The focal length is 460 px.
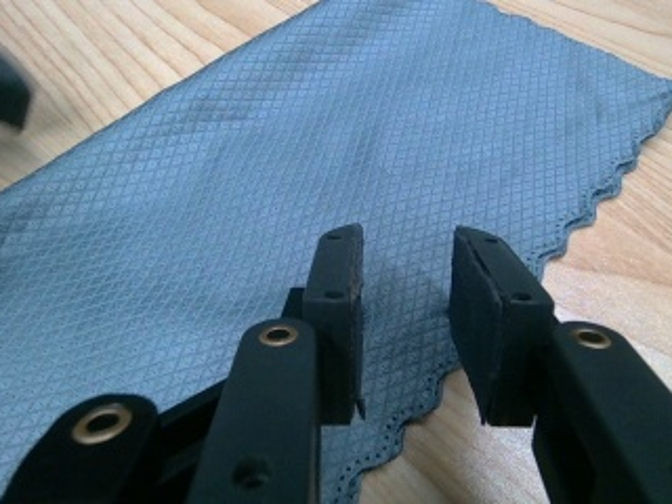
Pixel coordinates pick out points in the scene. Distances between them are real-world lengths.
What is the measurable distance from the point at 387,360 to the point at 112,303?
2.70 inches

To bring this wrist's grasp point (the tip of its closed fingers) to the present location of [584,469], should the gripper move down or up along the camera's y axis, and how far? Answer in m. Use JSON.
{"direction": "down", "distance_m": 0.020}

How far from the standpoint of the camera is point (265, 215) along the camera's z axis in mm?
129

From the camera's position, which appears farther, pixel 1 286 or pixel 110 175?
pixel 110 175

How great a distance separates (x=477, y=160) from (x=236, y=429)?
109 millimetres

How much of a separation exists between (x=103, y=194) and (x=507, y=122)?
12.2 cm

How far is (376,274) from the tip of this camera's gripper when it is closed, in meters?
0.009

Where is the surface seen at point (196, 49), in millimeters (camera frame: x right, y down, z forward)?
(-50, -74, 169)

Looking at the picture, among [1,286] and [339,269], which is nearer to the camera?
[339,269]

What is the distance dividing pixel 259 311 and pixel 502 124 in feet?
0.315

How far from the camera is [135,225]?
0.419ft

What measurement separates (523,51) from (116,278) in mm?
151

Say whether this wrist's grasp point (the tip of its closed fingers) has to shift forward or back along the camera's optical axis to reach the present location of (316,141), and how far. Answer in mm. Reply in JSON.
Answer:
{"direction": "forward", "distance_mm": 31}

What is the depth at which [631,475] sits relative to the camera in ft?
0.144

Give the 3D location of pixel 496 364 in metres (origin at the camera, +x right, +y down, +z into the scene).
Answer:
(0.026, 0.018, 0.071)

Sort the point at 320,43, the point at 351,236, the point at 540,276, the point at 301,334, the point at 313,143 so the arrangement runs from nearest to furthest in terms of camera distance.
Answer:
the point at 301,334
the point at 351,236
the point at 540,276
the point at 313,143
the point at 320,43

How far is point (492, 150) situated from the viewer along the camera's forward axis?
0.136 m

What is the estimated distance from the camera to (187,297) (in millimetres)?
116

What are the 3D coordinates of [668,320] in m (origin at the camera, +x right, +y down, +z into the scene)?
(0.082, 0.017, 0.105)

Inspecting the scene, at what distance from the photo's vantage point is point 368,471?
9.4 cm

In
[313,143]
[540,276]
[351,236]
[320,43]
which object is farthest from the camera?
[320,43]

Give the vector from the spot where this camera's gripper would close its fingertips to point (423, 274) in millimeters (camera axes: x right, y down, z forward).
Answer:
(5, -3, 5)

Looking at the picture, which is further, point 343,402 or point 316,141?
point 316,141

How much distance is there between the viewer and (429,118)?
0.145m

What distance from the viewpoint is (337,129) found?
14.5 cm

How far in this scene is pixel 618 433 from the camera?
4.8 cm

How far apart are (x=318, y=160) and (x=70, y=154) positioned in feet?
0.232
